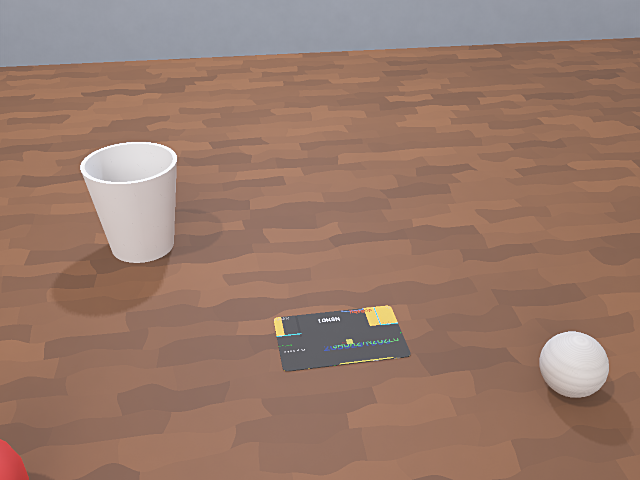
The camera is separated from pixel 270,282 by 0.503 meters.
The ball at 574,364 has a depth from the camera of 0.384 meters.
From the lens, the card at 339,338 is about 0.449 meters away.
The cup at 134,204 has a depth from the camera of 0.485 meters.
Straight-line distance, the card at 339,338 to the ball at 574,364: 0.150 meters.
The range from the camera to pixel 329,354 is 0.436 meters.
